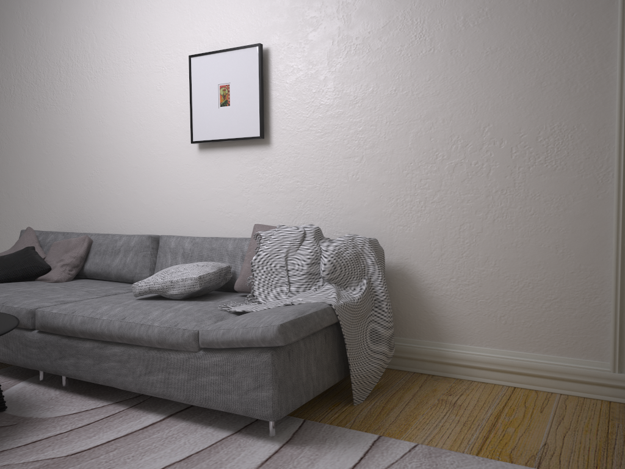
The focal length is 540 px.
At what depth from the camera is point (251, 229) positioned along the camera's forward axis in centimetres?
349

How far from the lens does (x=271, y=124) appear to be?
11.1ft

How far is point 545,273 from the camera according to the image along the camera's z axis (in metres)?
2.67

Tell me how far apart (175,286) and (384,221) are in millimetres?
1183

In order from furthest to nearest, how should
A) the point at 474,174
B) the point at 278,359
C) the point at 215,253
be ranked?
1. the point at 215,253
2. the point at 474,174
3. the point at 278,359

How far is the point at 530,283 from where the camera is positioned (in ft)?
8.87

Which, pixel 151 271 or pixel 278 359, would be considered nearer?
pixel 278 359

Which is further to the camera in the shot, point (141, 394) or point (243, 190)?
point (243, 190)

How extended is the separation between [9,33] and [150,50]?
1.67 meters

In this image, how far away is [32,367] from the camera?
278 centimetres

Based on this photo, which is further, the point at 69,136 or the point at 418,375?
the point at 69,136

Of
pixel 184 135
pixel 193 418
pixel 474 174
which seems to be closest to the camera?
pixel 193 418

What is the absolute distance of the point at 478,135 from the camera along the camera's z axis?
278 centimetres

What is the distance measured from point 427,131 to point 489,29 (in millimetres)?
584

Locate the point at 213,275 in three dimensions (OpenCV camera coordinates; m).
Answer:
(-0.64, 0.21, 2.84)

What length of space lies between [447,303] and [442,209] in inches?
19.9

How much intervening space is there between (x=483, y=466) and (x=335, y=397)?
0.89 metres

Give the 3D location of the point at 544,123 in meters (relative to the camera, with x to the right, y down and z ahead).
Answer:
(1.02, -0.54, 2.63)

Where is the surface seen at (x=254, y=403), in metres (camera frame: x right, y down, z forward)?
(-0.31, 0.66, 2.11)

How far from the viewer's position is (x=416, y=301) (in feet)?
9.82

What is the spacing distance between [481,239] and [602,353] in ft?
2.56

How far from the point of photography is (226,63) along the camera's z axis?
3.42 metres

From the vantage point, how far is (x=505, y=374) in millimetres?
2769
